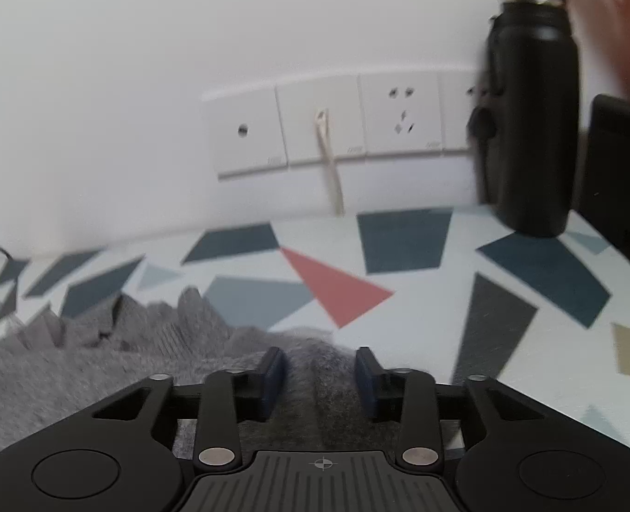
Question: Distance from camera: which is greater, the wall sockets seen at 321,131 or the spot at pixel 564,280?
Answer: It's the wall sockets seen at 321,131.

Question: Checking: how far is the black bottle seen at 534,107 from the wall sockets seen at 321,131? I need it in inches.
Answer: It's about 8.5 in.

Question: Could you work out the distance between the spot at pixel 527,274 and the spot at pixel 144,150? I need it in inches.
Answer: Roughly 16.9 in in a straight line.

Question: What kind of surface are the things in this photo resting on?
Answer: A white surface with colourful geometric shapes

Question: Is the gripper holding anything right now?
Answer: It doesn't appear to be holding anything, as its jaws are open with grey cloth just in front of them.

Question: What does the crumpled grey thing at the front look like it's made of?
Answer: Soft fabric

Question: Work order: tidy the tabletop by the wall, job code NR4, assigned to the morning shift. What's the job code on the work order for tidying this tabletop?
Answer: The job code is NR4.

